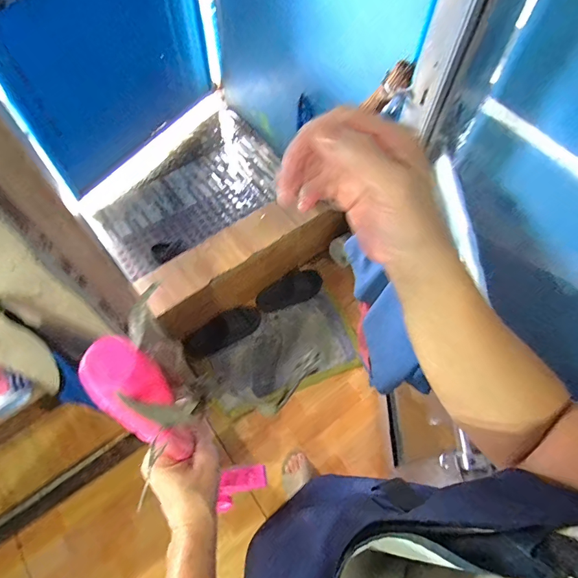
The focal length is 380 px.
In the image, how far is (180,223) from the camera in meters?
1.748

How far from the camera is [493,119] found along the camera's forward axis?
220.0 cm

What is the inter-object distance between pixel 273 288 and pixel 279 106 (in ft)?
2.535

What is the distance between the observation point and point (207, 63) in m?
2.044

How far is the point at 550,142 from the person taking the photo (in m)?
2.166

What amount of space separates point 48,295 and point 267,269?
1.079 m

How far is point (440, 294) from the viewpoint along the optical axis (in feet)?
0.876

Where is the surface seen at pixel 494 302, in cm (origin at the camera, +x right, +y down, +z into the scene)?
(59.6, 4.0, 111.2)

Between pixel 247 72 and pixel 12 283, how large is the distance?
164.9cm

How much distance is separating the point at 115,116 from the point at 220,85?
67.3 cm

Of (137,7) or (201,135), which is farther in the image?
(201,135)

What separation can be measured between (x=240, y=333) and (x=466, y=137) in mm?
1768

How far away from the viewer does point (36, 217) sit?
46.2 centimetres

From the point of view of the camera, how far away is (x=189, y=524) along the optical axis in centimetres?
34.8

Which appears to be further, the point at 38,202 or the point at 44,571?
the point at 44,571

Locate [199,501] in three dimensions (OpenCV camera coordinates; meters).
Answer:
(-0.085, 0.201, 0.363)

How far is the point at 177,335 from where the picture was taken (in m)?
1.412

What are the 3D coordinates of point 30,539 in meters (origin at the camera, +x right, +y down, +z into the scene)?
(-0.785, 0.761, 1.167)

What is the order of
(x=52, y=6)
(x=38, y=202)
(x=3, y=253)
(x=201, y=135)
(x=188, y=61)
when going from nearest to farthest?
(x=3, y=253) → (x=38, y=202) → (x=52, y=6) → (x=188, y=61) → (x=201, y=135)

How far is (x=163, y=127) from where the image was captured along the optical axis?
2.073 m

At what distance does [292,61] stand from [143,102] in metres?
0.873

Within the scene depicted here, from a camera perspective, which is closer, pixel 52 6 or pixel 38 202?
pixel 38 202

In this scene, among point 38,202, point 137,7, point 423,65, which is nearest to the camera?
point 38,202
